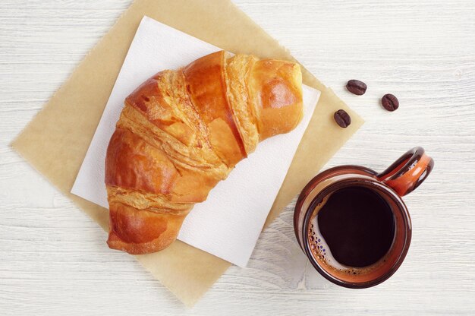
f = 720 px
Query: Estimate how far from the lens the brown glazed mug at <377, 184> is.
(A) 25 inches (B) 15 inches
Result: (B)
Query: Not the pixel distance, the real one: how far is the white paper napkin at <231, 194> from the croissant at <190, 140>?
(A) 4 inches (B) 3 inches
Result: (B)
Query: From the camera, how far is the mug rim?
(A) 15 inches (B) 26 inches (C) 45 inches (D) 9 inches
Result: (A)
